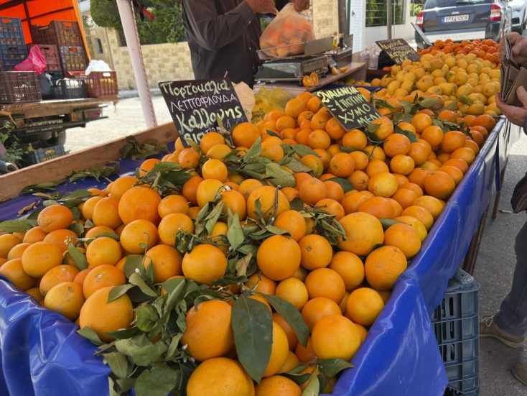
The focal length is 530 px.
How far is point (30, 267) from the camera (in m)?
1.257
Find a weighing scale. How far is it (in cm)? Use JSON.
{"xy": [301, 62], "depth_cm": 231.8}
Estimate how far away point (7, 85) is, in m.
3.132
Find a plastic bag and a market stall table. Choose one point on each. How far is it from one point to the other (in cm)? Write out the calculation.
Plastic bag: at (286, 34), depth ≈ 232.6 cm
Market stall table: at (323, 82), depth ≈ 242.6 cm
Offset in the image plane ≈ 25.8 cm
Depth offset = 242.6 - 232.6 = 10.0 cm
Total distance = sqrt(offset in the image plane^2 + depth offset^2) = sqrt(25.8^2 + 10.0^2) = 27.7 cm
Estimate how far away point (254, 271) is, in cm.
124.3
